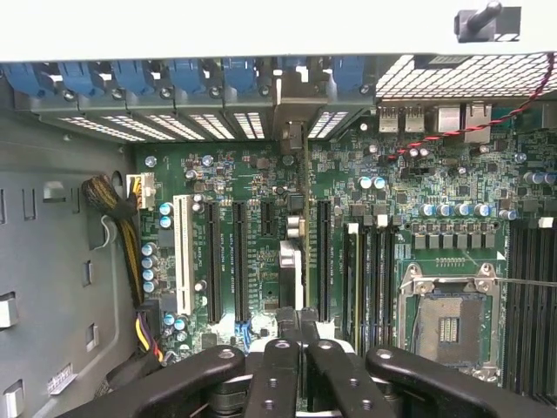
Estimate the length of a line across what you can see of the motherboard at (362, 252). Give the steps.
True size ≈ 27.8 cm
Opposite edges: (142, 252), (515, 252)
Apparent size = 515 − 142 = 373 px
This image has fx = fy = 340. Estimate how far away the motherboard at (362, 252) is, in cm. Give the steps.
Depth = focal length × true size ÷ apparent size = 340 × 27.8 ÷ 373 = 25.3 cm
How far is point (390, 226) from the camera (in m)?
0.25
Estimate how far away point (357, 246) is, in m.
0.23
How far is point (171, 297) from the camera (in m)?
0.26
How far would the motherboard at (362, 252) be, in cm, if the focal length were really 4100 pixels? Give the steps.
Depth = focal length × true size ÷ apparent size = 4100 × 27.8 ÷ 373 = 305.6 cm
